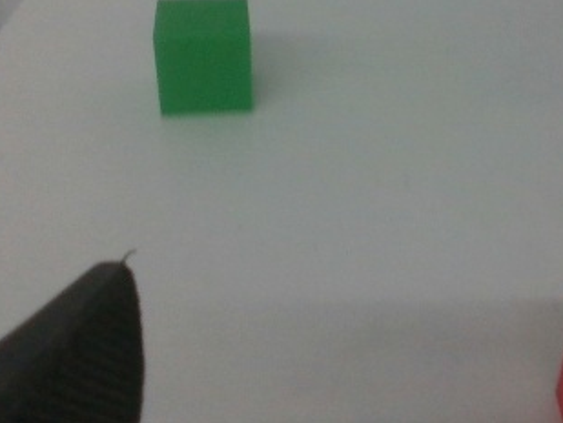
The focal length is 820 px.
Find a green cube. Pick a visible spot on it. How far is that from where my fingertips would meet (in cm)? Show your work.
Where the fingertips would meet: pixel (390, 304), depth ≈ 11.9 cm
Green cube: pixel (199, 22), depth ≈ 44.0 cm
Ahead = object depth - fingertip depth = 44.0 - 11.9 = 32.1 cm
Right of the fingertips ≈ -9.2 cm
Down from the fingertips ≈ -7.3 cm
Distance = √(ahead² + right² + down²) = √(32.1² + (-9.2)² + (-7.3)²) = 34.2 cm
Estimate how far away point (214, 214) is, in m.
0.38
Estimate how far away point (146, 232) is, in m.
0.37
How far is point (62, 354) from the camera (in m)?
0.09
